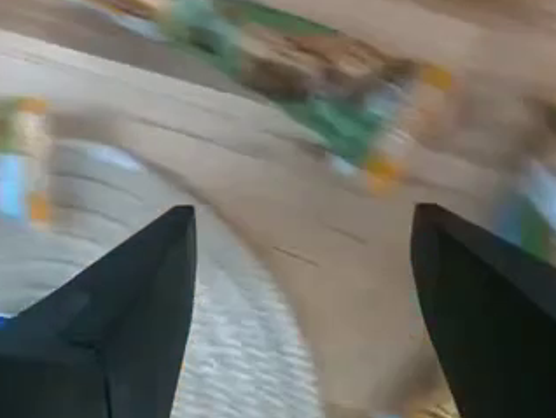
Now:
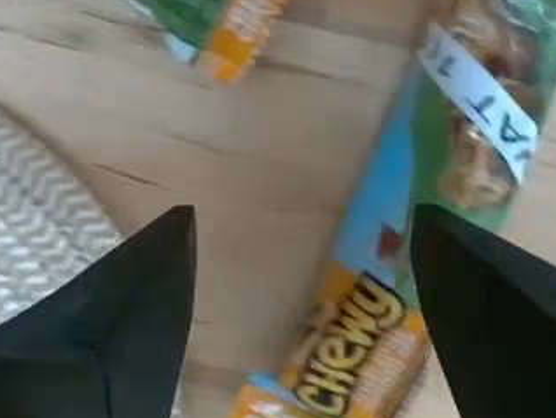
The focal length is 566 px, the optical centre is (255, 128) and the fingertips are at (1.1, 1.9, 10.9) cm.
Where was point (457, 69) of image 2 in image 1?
[549, 193]
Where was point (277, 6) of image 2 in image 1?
[414, 138]
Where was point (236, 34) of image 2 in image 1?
[385, 157]
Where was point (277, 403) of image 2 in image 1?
out of view
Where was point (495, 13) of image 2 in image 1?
out of view
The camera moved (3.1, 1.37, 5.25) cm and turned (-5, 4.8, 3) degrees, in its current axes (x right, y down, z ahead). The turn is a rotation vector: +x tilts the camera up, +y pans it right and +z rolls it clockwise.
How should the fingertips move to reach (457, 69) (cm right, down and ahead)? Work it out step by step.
In image 1: (549, 193)
Lens distortion: small
Without the rotation = (549, 193) rotated by (5, -4.8, -3) degrees = (491, 128)
Disparity in y = 128 − 69 = 59 px
Pixels from centre = 128 − 128 = 0 px
Depth = (focal length × move down − pixels from centre × move ahead) / disparity = (566 × 1.37 − 0 × 5.25) / 59 = (775.42 − 0) / 59 = 775.42 / 59 = 13.1 cm
Right of the camera = (x − centre x) × depth / focal length = (457 − 255) × 13.1 / 566 = 4.7 cm
Down from the camera = (y − centre y) × depth / focal length = (69 − 128) × 13.1 / 566 = -1.4 cm
Offset = (right, down, depth) − fingertips = (4.7, -1.4, 13.1) − (1.1, 1.9, 10.9) = (3.6, -3.3, 2.2) cm
Between the fingers? no
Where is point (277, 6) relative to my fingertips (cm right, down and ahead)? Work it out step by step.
In image 1: (414, 138)
Lens distortion: small
Without the rotation = (414, 138) rotated by (5, -4.8, -3) degrees = (363, 82)
Disparity in x = 363 − 277 = 86 px
Pixels from centre = 363 − 255 = 108 px
Depth = (focal length × move right − pixels from centre × move ahead) / disparity = (566 × 3.1 − 108 × 5.25) / 86 = (1754.6 − 567) / 86 = 1187.6 / 86 = 13.8 cm
Right of the camera = (x − centre x) × depth / focal length = (277 − 255) × 13.8 / 566 = 0.5 cm
Down from the camera = (y − centre y) × depth / focal length = (6 − 128) × 13.8 / 566 = -3.0 cm
Offset = (right, down, depth) − fingertips = (0.5, -3.0, 13.8) − (1.1, 1.9, 10.9) = (-0.6, -4.9, 2.9) cm
Between the fingers? no
